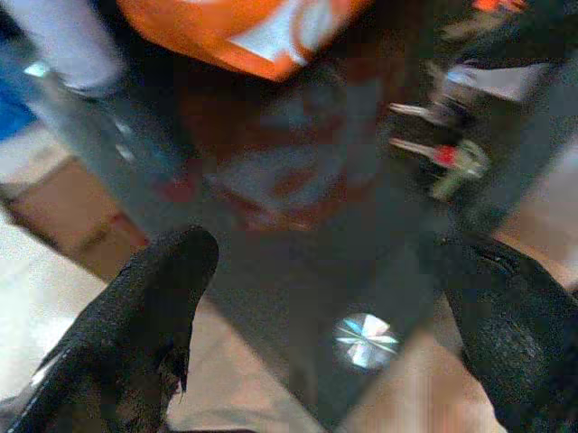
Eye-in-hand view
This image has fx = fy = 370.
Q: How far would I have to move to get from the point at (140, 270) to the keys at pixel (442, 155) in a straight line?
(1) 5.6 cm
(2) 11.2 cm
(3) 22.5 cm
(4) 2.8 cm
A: (3)
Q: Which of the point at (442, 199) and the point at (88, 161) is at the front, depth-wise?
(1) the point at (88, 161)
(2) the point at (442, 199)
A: (2)
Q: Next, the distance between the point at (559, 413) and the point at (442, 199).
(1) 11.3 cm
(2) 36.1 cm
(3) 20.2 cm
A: (3)
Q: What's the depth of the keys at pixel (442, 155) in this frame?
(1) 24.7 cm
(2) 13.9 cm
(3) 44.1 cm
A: (1)
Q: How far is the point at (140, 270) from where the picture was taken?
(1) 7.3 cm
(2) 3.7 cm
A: (1)
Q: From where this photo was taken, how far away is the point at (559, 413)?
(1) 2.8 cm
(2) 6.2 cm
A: (2)
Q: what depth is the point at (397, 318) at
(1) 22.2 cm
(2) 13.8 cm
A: (1)
